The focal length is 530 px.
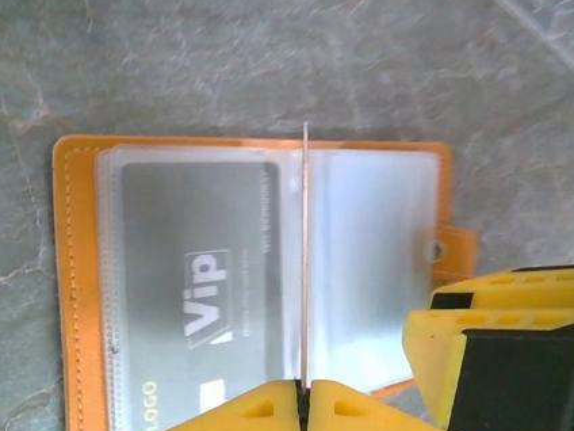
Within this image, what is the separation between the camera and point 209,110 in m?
0.176

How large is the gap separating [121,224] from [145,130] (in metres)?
0.031

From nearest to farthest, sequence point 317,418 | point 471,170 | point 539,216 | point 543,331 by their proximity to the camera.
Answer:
point 317,418 → point 543,331 → point 471,170 → point 539,216

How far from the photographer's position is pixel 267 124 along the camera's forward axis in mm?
188

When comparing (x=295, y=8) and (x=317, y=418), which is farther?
(x=295, y=8)

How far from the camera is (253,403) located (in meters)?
0.082

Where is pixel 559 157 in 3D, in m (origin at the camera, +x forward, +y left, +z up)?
(0.291, -0.151, 0.032)

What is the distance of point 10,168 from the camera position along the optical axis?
0.476 ft

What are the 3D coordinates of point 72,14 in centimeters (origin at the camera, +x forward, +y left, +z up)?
(15.2, 6.1, 5.7)

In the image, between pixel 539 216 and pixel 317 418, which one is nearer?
pixel 317 418

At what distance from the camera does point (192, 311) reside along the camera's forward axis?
16.5 centimetres

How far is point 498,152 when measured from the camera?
26.1cm

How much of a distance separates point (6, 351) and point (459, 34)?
219 mm

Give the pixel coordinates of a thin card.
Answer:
(306, 252)

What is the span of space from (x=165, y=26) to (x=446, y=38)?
13.1 cm

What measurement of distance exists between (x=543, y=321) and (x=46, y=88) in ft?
0.526

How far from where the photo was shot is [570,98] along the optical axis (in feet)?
0.968

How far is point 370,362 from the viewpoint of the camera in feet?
0.669
